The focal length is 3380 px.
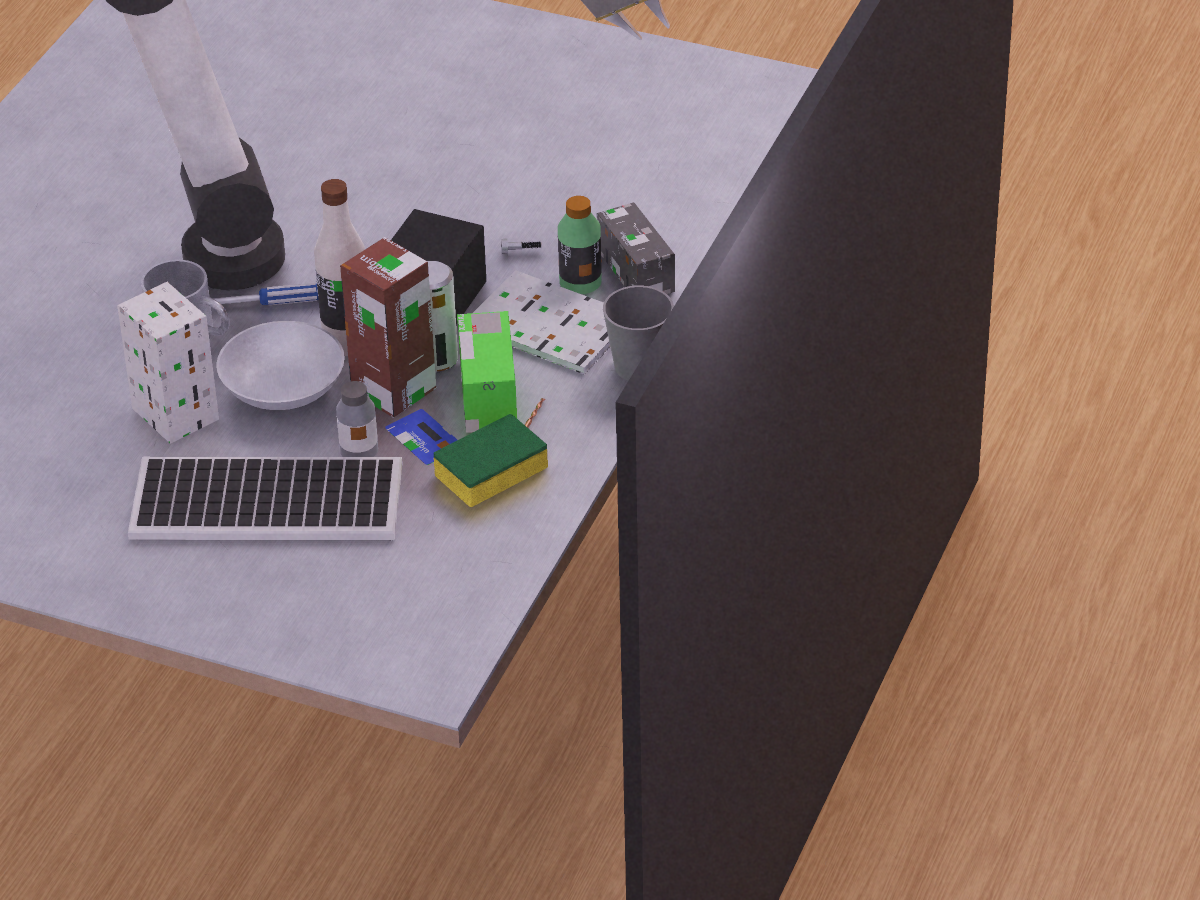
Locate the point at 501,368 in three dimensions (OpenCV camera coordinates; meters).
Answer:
(-0.114, -0.094, 3.920)

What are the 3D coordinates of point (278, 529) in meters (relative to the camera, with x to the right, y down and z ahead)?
(-0.362, 0.090, 3.810)

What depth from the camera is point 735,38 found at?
5.708 metres

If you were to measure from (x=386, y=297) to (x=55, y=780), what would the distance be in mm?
971

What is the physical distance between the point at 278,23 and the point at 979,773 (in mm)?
1380

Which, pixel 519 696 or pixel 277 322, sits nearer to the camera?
pixel 277 322

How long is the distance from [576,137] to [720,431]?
3.272 feet

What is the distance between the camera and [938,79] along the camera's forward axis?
402.8 cm

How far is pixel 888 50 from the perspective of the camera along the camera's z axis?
3766mm

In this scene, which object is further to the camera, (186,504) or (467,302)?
(467,302)

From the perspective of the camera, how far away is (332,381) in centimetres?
396.1

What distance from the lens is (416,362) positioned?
395.7 cm

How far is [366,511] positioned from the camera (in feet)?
12.551

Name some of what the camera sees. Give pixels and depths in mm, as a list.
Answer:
- bolt (517,245): 4196 mm
- sponge (490,460): 3859 mm

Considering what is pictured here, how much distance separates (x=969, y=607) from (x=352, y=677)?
4.180 ft

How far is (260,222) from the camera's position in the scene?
4.113 meters

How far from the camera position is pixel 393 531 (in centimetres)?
380.6

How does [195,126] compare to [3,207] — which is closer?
[195,126]
